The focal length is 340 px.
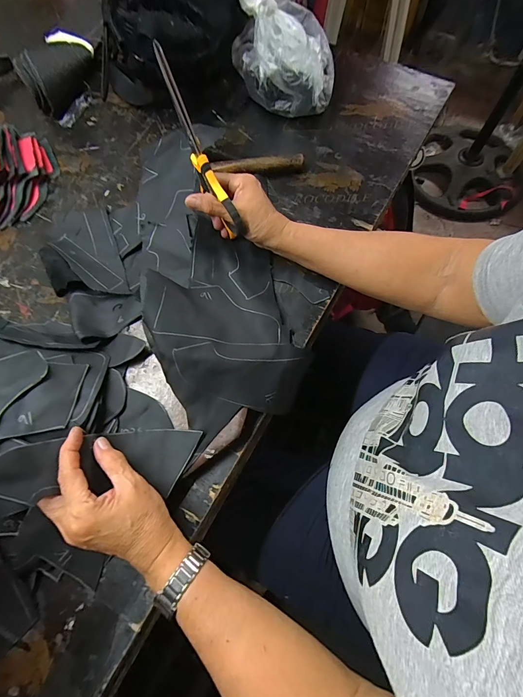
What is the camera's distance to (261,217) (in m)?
0.394

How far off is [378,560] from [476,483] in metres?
0.079

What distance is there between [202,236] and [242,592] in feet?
1.293

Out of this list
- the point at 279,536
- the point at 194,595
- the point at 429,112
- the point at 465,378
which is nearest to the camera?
the point at 465,378

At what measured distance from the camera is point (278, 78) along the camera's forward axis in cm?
47.5

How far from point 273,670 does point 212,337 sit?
0.932ft

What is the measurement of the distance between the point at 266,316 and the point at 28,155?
0.452m

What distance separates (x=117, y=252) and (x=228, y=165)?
0.202 m

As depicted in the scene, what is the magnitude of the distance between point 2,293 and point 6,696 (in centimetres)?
43.4

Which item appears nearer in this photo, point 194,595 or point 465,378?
point 465,378

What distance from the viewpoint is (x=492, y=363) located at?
22.4 cm

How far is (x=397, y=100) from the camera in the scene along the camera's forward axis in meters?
0.527

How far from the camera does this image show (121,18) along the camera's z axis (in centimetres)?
44.3

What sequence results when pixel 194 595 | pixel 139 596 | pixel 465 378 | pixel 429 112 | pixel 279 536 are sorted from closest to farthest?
pixel 465 378 < pixel 194 595 < pixel 139 596 < pixel 279 536 < pixel 429 112

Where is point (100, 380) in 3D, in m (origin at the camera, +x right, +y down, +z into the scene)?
(-0.178, 0.035, 0.374)

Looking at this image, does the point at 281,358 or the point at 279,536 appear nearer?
the point at 281,358

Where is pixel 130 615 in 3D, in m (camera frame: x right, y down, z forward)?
(-0.126, 0.256, 0.334)

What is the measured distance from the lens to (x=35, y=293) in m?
0.457

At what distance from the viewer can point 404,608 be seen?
189 millimetres

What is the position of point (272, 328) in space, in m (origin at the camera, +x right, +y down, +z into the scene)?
(0.013, -0.025, 0.405)

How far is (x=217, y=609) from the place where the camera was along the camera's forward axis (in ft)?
0.944

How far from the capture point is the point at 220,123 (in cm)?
54.0

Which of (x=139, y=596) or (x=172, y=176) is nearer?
(x=139, y=596)
